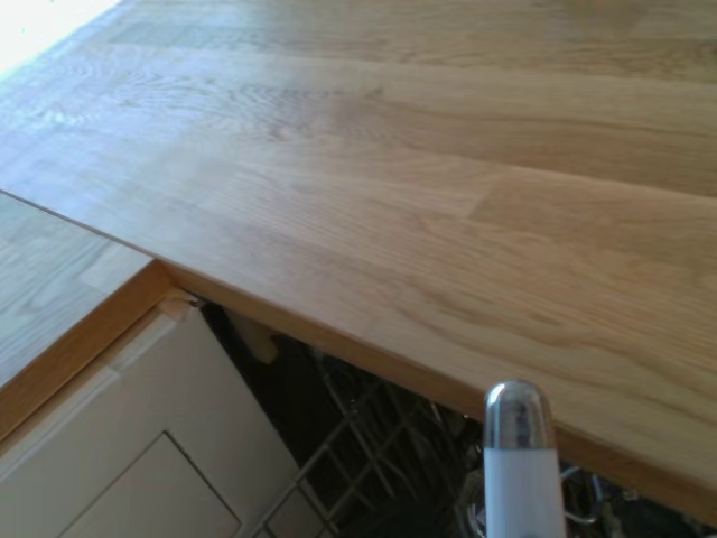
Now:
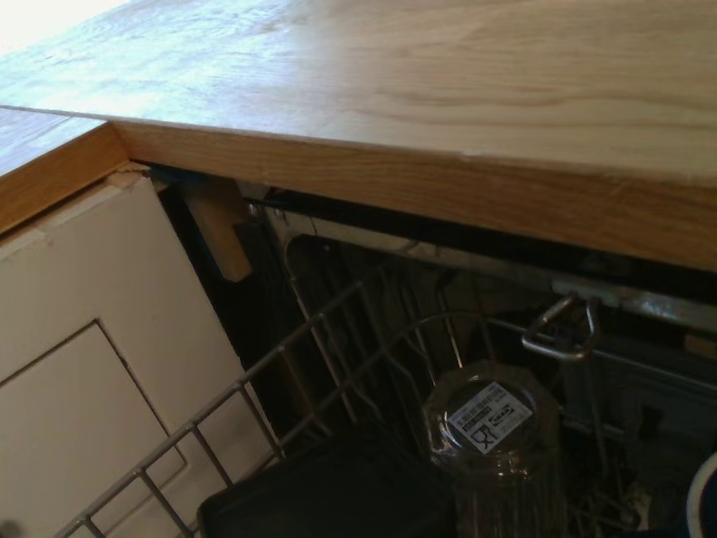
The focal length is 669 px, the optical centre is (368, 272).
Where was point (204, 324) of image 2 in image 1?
[246, 410]
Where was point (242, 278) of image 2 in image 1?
[272, 360]
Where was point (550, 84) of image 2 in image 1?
[556, 314]
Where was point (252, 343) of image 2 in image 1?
[282, 410]
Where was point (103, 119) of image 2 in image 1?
[149, 255]
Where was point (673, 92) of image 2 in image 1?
[653, 353]
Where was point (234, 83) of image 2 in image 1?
[269, 230]
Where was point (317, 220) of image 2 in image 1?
hidden
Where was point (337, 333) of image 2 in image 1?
[361, 410]
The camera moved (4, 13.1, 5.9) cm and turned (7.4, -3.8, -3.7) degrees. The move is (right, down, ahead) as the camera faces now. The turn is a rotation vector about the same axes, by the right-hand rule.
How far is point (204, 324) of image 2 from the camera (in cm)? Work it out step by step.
In image 1: (246, 410)
Lens distortion: small
Without the rotation = (246, 410) rotated by (-7.4, 3.8, 3.7) degrees = (276, 494)
Disparity in y = 494 - 324 = 170 px
Pixels from centre = 494 - 272 = 222 px
Depth = (focal length * move down - pixels from centre * move ahead) / disparity = (669 * 13.1 - 222 * 5.9) / 170 = (8763.9 - 1309.8) / 170 = 7454.1 / 170 = 43.8 cm
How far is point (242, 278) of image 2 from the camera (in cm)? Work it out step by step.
In image 1: (272, 360)
Lens distortion: small
Without the rotation = (272, 360) rotated by (-7.4, 3.8, 3.7) degrees = (307, 444)
Disparity in y = 444 - 278 = 166 px
Pixels from centre = 444 - 272 = 172 px
Depth = (focal length * move down - pixels from centre * move ahead) / disparity = (669 * 13.1 - 172 * 5.9) / 166 = (8763.9 - 1014.8) / 166 = 7749.1 / 166 = 46.7 cm
